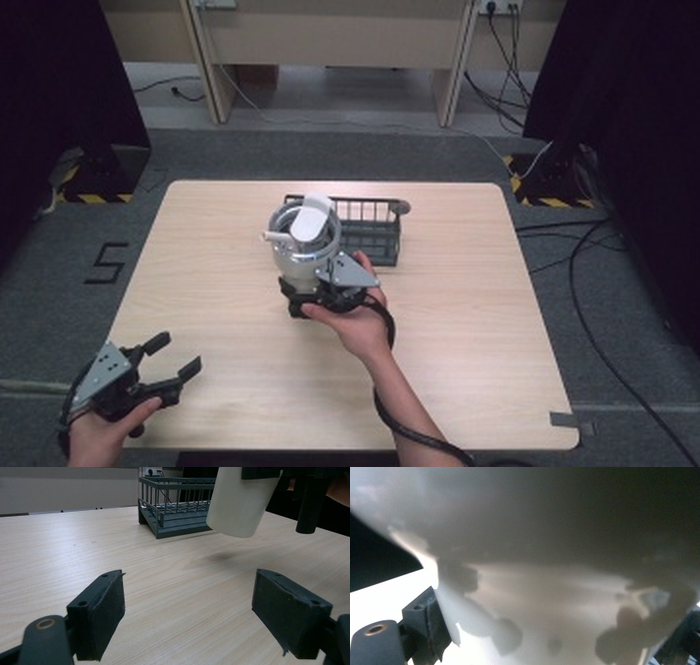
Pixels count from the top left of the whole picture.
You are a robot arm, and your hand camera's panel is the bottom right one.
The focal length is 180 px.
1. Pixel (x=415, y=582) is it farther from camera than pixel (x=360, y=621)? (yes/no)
yes
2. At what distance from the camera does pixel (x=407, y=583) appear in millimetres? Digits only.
349
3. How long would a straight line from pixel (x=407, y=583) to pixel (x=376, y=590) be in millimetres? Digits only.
49
